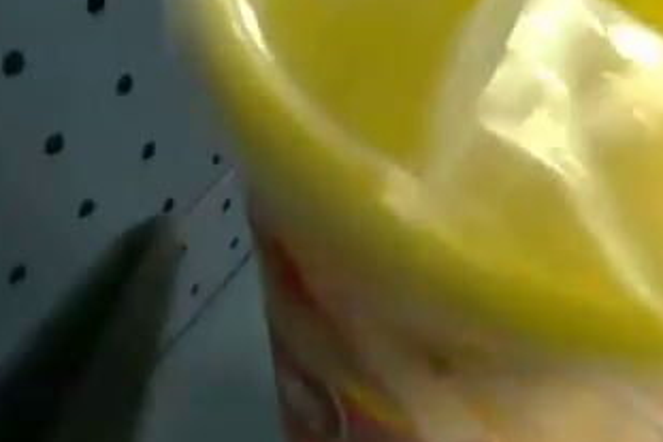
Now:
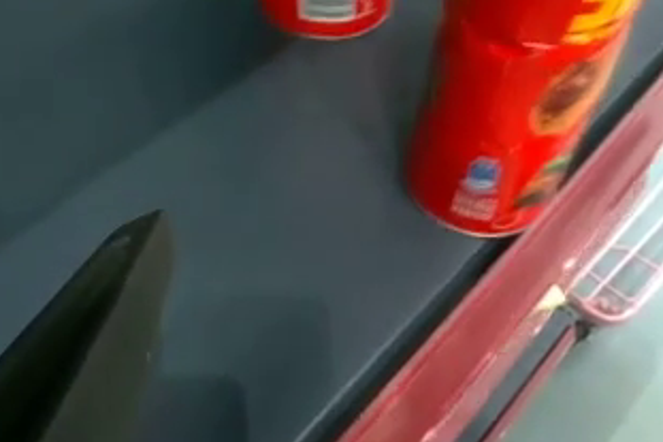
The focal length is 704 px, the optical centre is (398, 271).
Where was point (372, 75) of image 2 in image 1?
out of view
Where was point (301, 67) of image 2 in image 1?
out of view
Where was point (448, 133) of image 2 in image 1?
out of view
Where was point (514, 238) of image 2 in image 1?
out of view
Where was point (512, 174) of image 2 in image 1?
out of view
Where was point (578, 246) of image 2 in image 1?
out of view
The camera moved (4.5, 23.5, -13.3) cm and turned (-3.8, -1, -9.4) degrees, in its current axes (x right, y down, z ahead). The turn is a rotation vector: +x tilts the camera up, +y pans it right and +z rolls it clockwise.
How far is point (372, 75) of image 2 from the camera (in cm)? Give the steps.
In image 1: out of view, so can't triangulate
Depth by eye: about 32.9 cm
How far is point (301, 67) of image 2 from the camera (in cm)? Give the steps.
In image 1: out of view, so can't triangulate
Depth by eye: about 32.8 cm
